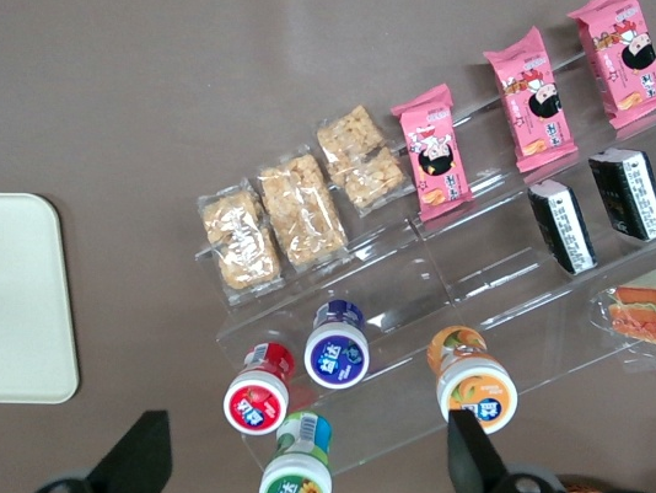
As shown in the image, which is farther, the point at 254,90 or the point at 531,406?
the point at 531,406

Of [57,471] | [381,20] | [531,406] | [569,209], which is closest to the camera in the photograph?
[569,209]

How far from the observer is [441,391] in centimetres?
33.9

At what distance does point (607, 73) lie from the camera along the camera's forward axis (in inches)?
17.12

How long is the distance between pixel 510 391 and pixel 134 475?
0.925ft

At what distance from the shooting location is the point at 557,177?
497 mm

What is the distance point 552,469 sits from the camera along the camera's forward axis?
0.594m

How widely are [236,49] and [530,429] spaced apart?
572mm

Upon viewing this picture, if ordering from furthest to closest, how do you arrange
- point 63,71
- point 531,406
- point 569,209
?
point 531,406
point 63,71
point 569,209

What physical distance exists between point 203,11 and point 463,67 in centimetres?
28.3

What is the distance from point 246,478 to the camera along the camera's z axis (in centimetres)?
62.4

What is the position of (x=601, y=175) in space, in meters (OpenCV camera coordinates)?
(0.244, -0.064, 0.412)

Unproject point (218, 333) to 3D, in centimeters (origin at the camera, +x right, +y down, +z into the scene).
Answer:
(-13.3, 10.6, 57.8)

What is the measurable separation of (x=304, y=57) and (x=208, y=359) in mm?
374

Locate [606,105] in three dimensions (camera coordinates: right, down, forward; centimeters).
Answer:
(27.6, -14.1, 45.9)

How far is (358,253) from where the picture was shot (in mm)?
541

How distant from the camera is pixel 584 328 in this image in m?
0.541

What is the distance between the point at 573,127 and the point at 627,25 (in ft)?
0.357

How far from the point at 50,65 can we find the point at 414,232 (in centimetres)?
44.3

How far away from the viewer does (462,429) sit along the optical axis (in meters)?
0.122

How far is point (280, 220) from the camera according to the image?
0.510m

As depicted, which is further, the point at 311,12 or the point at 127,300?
the point at 127,300

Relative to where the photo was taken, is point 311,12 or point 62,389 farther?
point 62,389
